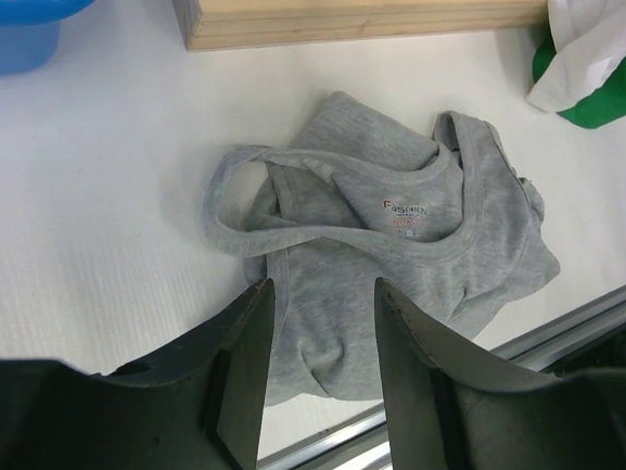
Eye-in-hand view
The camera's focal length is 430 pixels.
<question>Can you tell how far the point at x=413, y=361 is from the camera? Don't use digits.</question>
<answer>three inches</answer>
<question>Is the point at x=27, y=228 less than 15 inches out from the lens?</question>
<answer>yep</answer>
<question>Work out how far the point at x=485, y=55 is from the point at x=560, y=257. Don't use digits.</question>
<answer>nine inches</answer>
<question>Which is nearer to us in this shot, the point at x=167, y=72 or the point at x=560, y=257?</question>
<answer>the point at x=167, y=72</answer>
